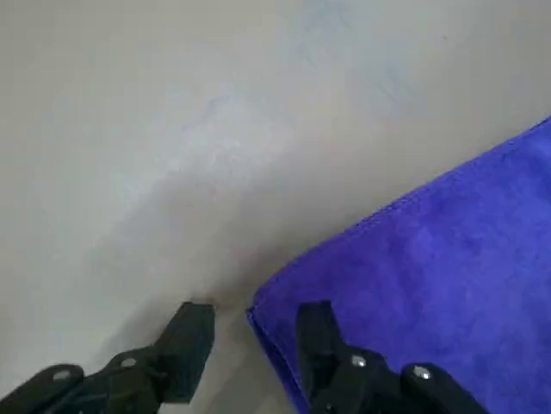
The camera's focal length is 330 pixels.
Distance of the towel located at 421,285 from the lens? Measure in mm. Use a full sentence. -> The depth at the towel located at 421,285 is 187 millimeters.
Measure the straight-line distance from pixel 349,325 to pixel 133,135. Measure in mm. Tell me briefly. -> Straight-line distance, pixel 349,325 to pixel 133,135: 150 millimeters.
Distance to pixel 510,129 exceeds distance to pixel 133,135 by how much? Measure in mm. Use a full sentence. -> From the camera, pixel 510,129 is more distant than pixel 133,135 by 31 millimeters.
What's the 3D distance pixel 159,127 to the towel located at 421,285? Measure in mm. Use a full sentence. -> The estimated distance from the towel located at 421,285 to pixel 159,127 is 166 millimeters.
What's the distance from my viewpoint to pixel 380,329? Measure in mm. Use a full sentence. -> Pixel 380,329 sits 182 millimeters from the camera.
